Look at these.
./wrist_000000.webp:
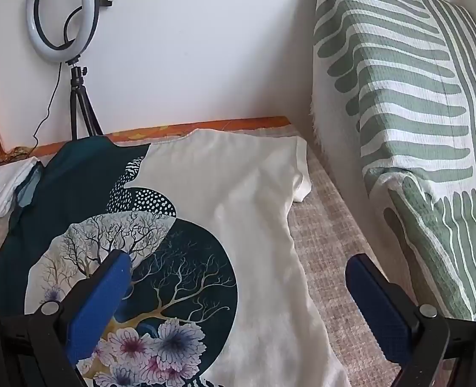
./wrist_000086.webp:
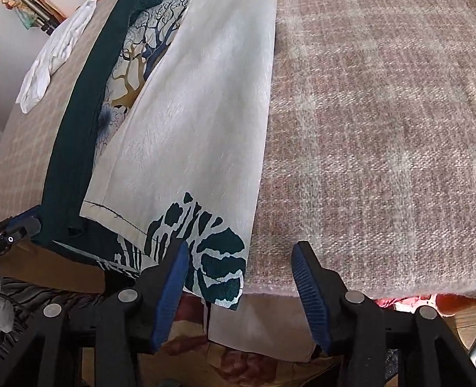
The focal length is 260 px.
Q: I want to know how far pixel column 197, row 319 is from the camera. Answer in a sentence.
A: The distance from the camera to pixel column 197, row 319 is 533 millimetres.
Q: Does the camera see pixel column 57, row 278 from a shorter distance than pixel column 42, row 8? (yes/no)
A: no
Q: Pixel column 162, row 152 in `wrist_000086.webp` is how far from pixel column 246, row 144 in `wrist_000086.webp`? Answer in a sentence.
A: The Euclidean distance from pixel column 246, row 144 in `wrist_000086.webp` to pixel column 162, row 152 in `wrist_000086.webp` measures 64 millimetres.
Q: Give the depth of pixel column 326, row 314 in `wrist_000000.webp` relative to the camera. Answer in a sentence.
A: The scene depth at pixel column 326, row 314 in `wrist_000000.webp` is 244 millimetres.
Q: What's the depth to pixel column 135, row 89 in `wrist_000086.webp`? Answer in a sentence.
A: From the look of it, pixel column 135, row 89 in `wrist_000086.webp` is 214 millimetres from the camera.
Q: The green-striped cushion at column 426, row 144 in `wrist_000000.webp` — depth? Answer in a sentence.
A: The green-striped cushion at column 426, row 144 in `wrist_000000.webp` is at a depth of 389 millimetres.
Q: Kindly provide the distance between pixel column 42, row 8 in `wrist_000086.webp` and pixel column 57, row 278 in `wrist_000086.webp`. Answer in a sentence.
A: The direct distance between pixel column 42, row 8 in `wrist_000086.webp` and pixel column 57, row 278 in `wrist_000086.webp` works out to 1026 millimetres.
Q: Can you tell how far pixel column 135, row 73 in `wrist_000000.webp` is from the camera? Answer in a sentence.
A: The camera's distance to pixel column 135, row 73 in `wrist_000000.webp` comes out to 541 millimetres.
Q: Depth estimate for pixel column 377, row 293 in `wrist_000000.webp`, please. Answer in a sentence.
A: Pixel column 377, row 293 in `wrist_000000.webp` appears at a camera distance of 78 millimetres.
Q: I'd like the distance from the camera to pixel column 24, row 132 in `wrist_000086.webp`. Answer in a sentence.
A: Pixel column 24, row 132 in `wrist_000086.webp` lies at roughly 402 millimetres from the camera.
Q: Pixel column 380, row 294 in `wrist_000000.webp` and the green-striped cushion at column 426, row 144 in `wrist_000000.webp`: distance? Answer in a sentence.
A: Between pixel column 380, row 294 in `wrist_000000.webp` and the green-striped cushion at column 426, row 144 in `wrist_000000.webp`, the distance is 452 millimetres.
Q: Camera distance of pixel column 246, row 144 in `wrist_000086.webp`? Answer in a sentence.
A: Pixel column 246, row 144 in `wrist_000086.webp` appears at a camera distance of 146 millimetres.
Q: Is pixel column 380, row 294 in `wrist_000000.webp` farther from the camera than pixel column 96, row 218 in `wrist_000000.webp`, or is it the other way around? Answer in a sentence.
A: Between pixel column 96, row 218 in `wrist_000000.webp` and pixel column 380, row 294 in `wrist_000000.webp`, the one that lies farther from the camera is pixel column 96, row 218 in `wrist_000000.webp`.
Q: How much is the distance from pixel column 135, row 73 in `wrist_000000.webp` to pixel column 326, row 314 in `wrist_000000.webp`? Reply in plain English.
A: Straight-line distance, pixel column 135, row 73 in `wrist_000000.webp` to pixel column 326, row 314 in `wrist_000000.webp`: 609 millimetres.
